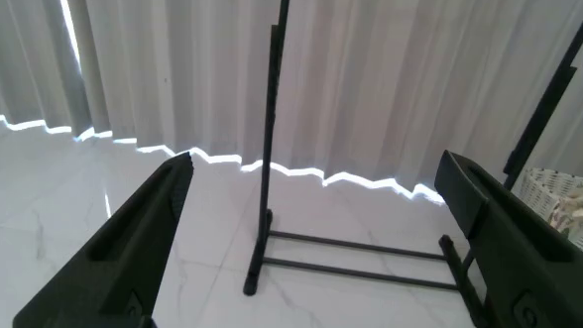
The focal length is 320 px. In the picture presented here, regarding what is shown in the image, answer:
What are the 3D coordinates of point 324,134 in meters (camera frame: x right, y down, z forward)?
(0.163, -0.143, 1.581)

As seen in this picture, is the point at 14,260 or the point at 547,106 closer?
the point at 547,106

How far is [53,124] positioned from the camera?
1710 mm

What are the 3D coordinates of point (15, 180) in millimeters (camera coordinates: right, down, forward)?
(-1125, 69, 1296)

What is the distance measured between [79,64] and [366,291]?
5.492 ft

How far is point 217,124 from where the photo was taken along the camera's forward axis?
161.5 centimetres

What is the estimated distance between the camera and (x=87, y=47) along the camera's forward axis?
1.530 metres

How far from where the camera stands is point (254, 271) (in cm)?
101.0

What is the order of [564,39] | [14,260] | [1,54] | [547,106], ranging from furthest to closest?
[1,54] > [564,39] > [14,260] > [547,106]

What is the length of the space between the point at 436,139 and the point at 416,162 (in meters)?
0.138

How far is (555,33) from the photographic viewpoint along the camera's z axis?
1.282 m

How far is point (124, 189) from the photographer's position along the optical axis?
1.349 metres

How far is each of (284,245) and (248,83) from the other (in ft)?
2.532

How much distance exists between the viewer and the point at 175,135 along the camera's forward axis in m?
1.653

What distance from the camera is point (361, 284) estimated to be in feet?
3.473

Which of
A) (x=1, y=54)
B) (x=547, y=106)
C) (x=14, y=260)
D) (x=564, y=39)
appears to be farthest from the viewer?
(x=1, y=54)

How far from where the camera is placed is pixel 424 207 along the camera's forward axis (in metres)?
1.505

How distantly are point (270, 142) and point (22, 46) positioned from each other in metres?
1.474

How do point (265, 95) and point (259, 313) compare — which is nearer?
point (259, 313)

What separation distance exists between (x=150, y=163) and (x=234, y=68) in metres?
0.606

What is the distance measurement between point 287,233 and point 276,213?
0.473 feet

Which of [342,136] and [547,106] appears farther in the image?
[342,136]

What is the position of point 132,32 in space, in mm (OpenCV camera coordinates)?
(-725, -601, 1472)
